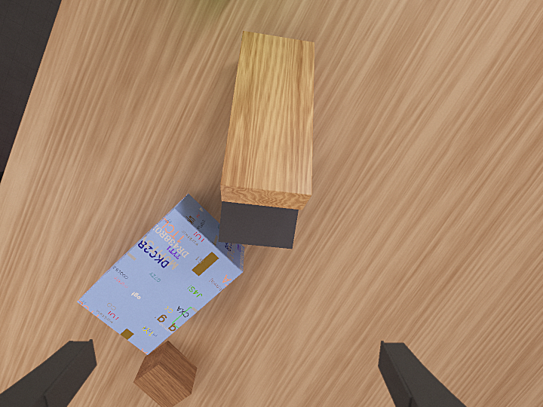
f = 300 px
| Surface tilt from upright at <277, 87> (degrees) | 53 |
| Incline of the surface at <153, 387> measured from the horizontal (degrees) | 0 |
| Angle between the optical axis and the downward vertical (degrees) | 16 |
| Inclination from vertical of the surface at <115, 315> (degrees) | 90 |
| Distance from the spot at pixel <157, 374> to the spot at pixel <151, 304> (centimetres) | 14 |
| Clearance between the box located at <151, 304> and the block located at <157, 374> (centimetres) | 4 |
